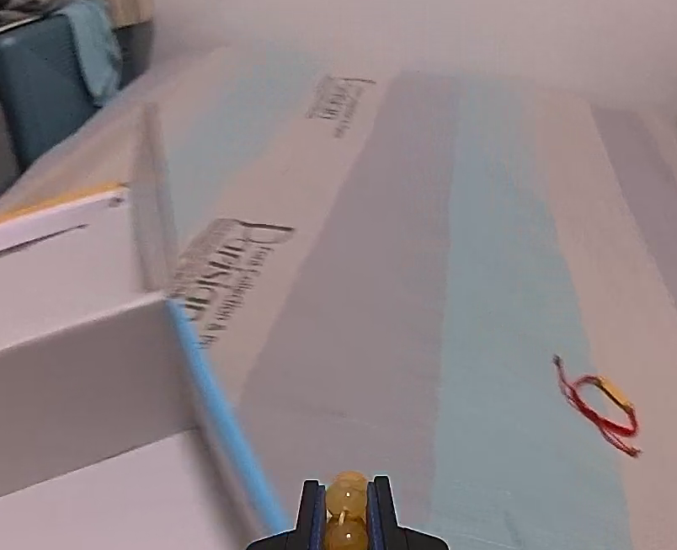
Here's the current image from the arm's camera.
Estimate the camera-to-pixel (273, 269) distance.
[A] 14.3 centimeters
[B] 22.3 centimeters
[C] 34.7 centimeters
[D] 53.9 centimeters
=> [D]
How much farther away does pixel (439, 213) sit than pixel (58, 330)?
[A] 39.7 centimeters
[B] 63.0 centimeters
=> [A]
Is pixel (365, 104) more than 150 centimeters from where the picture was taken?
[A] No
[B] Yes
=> [A]
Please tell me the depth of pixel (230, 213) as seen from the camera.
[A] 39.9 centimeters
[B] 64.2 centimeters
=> [B]
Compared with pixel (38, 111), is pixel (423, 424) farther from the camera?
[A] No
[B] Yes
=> [A]
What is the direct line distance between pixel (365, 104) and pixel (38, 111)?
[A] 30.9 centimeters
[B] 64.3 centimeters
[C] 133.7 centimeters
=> [B]
